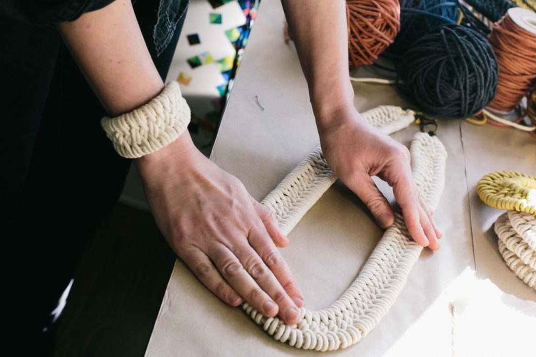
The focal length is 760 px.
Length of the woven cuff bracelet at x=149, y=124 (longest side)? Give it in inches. 2.7in
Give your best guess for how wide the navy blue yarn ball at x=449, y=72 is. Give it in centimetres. 9.9cm
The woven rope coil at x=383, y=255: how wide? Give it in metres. 0.146m
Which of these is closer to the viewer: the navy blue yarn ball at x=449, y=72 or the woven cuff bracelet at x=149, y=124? the woven cuff bracelet
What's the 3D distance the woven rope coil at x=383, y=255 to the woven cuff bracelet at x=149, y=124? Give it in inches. 9.5in
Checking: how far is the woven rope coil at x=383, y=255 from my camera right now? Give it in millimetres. 680mm
